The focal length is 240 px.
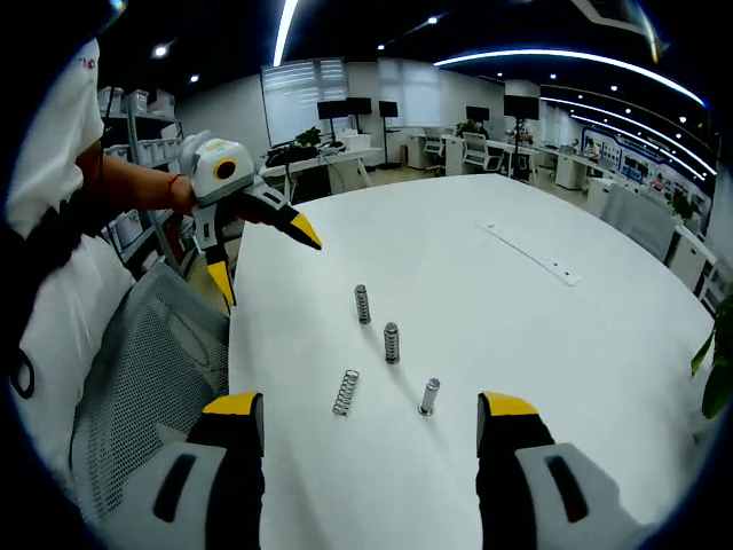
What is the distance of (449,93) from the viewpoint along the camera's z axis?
4073mm

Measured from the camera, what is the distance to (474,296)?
0.355 meters

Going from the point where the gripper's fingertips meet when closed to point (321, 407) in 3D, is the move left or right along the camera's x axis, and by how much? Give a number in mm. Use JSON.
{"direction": "left", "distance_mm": 59}

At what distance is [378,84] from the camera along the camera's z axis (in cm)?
364.5

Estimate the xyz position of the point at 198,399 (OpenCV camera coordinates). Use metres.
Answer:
(-0.231, 0.154, 0.234)

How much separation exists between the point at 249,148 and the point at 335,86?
203.3 cm

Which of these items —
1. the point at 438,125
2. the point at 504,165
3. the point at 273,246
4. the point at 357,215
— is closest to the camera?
the point at 273,246

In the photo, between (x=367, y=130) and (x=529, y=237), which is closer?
(x=529, y=237)

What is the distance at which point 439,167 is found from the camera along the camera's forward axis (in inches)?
156.95

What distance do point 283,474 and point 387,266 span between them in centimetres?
36.7

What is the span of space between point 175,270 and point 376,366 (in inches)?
91.82

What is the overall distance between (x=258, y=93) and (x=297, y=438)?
504.4 centimetres

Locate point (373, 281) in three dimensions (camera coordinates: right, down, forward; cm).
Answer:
(0.4, -0.4, 40.8)

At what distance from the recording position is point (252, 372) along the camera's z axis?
27.3 centimetres

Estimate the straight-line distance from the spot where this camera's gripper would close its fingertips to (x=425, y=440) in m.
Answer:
0.125

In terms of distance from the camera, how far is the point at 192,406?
218 millimetres

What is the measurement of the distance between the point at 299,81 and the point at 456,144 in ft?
10.251

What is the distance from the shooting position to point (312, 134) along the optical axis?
104.86 inches

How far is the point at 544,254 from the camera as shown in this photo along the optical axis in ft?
1.407

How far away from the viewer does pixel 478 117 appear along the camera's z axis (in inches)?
167.84

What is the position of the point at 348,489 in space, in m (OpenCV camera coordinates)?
(-0.021, 0.189, 0.161)

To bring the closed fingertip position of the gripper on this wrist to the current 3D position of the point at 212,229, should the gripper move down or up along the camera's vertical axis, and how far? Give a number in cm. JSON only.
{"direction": "up", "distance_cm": 12.3}

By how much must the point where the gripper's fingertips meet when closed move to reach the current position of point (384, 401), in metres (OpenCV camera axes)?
(0.010, 0.065, 0.112)

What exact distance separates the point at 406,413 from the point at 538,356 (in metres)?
0.187

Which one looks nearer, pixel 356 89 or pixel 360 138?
pixel 360 138

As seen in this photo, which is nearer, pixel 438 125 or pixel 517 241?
pixel 517 241

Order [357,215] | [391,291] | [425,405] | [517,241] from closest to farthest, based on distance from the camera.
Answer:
[425,405] < [391,291] < [517,241] < [357,215]
